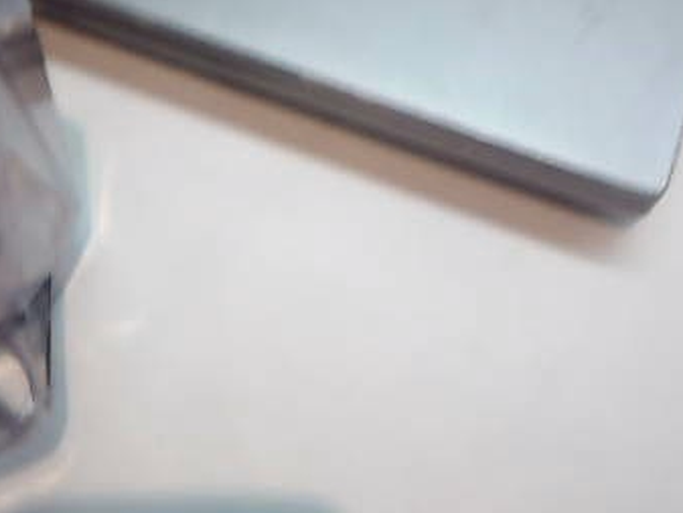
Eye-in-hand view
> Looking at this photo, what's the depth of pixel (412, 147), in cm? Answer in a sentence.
The estimated depth of pixel (412, 147) from the camera is 24.2 centimetres.
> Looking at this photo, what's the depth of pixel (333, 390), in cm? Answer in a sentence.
The estimated depth of pixel (333, 390) from the camera is 21.2 centimetres.
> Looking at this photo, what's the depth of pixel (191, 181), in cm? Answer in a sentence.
The estimated depth of pixel (191, 181) from the camera is 23.3 centimetres.
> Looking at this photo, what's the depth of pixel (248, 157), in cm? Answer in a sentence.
The estimated depth of pixel (248, 157) from the camera is 23.7 centimetres.
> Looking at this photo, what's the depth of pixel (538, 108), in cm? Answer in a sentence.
The estimated depth of pixel (538, 108) from the camera is 22.7 centimetres.
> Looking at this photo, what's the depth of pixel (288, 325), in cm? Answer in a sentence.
The estimated depth of pixel (288, 325) from the camera is 21.8 centimetres.
